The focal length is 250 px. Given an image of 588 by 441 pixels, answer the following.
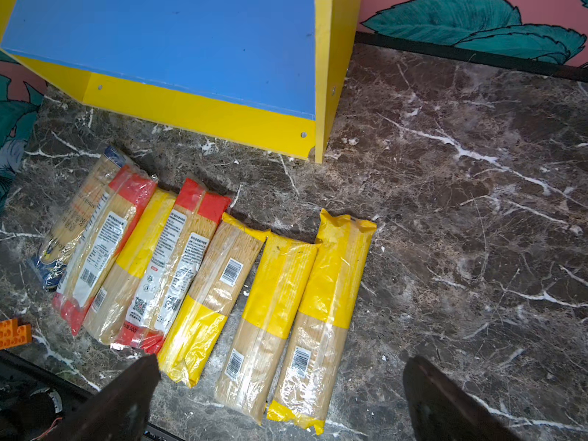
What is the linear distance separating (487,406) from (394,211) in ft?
0.96

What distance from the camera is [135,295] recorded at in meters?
0.40

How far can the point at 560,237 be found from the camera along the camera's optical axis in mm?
396

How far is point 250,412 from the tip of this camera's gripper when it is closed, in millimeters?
354

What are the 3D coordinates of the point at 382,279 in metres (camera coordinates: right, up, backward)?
(0.140, -0.090, -0.406)

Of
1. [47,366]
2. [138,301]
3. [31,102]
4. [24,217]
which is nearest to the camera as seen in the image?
[138,301]

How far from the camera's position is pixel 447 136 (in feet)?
1.40

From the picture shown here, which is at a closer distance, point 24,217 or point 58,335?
point 58,335

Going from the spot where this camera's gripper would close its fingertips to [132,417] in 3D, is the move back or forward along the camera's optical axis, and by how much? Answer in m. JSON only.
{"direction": "back", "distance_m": 0.018}

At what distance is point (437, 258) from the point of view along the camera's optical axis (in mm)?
404

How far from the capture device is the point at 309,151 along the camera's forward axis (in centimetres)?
43.1

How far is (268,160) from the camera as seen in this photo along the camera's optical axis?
44.7 centimetres

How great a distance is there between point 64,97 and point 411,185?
71.1cm

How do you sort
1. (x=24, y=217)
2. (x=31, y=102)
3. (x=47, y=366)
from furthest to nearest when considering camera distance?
(x=31, y=102) > (x=24, y=217) > (x=47, y=366)

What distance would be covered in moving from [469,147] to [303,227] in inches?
11.62

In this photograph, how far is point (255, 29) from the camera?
317 mm

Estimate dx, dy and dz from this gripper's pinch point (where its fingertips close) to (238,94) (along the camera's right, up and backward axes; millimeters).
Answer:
(-65, 200, -215)

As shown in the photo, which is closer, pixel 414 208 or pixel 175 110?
pixel 414 208

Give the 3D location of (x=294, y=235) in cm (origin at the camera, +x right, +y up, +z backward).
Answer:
(-0.1, -2.5, -42.6)

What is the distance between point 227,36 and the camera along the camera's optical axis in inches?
12.57

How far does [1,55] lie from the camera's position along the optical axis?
0.47m

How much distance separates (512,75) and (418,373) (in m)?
0.54

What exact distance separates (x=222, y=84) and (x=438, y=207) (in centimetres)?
36.7

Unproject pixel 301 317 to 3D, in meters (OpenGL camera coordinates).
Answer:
(0.010, -0.141, -0.384)

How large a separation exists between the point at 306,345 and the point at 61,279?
1.450 feet

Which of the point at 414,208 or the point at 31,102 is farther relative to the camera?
the point at 31,102

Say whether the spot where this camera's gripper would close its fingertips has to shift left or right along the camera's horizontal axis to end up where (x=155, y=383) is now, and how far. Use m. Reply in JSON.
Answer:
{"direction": "left", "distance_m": 0.048}
